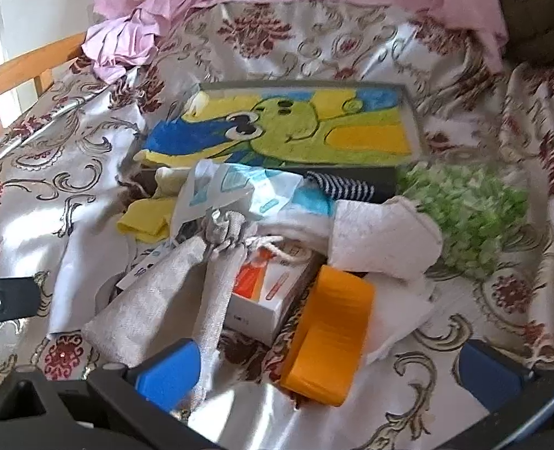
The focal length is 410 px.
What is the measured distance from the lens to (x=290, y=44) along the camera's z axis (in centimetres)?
73.0

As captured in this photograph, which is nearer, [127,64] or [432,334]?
[432,334]

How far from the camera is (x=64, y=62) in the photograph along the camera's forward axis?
0.80 metres

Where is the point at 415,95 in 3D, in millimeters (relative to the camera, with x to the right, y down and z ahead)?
(233, -227, 643)

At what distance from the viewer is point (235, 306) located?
299mm

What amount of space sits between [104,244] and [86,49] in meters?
0.63

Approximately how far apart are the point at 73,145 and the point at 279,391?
0.42m

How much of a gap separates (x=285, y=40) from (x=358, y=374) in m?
0.66

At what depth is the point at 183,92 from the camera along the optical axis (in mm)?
669

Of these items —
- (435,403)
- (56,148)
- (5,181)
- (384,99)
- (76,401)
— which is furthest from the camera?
(384,99)

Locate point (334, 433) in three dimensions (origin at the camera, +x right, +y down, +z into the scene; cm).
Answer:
(3.3, 13.2, 23.0)

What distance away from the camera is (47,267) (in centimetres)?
33.9

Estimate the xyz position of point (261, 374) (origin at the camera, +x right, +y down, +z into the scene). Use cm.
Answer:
(-1.2, 10.0, 26.0)

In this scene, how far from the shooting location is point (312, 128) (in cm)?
58.5

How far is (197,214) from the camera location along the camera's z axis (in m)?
0.31

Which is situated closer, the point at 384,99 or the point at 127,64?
the point at 384,99

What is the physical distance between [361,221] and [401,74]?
467 mm

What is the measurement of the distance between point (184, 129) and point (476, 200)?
433 millimetres

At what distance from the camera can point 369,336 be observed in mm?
274

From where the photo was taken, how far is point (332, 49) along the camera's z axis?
70.4 cm

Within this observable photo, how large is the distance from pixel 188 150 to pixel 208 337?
38.3 centimetres

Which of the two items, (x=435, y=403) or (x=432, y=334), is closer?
(x=435, y=403)

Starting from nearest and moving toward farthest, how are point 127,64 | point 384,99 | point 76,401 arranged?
point 76,401, point 384,99, point 127,64
